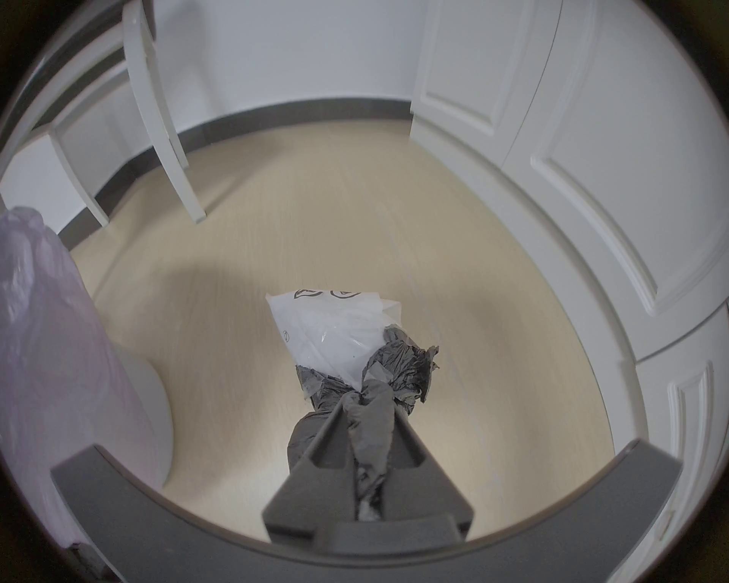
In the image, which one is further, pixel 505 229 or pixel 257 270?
pixel 505 229

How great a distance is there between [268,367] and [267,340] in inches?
1.17

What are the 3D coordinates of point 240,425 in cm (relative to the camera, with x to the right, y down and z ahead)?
(-12.4, 13.4, 15.4)

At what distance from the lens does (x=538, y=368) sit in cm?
20.2

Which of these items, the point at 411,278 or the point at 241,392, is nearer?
the point at 241,392

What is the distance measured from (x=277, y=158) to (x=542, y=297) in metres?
0.646

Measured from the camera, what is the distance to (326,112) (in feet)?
1.833

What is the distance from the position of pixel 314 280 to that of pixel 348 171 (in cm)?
29.1

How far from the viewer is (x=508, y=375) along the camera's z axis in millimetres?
197

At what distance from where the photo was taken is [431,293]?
247 millimetres

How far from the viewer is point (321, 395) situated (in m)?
0.096

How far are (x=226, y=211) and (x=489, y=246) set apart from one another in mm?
483

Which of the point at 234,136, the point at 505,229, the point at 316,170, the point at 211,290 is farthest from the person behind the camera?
the point at 234,136

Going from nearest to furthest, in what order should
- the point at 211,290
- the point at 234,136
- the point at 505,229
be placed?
the point at 211,290
the point at 505,229
the point at 234,136

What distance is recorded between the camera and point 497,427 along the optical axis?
0.545 ft

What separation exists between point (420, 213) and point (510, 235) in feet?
0.635

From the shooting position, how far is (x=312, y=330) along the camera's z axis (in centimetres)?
11.5

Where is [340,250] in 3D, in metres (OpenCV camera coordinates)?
(-0.034, -0.058, 0.272)

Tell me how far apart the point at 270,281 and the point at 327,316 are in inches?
6.23

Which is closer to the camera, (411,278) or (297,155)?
(411,278)

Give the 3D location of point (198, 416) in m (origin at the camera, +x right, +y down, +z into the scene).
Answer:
(-0.178, 0.133, 0.150)

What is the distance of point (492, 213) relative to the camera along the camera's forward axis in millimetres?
358

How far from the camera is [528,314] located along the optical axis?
0.243m
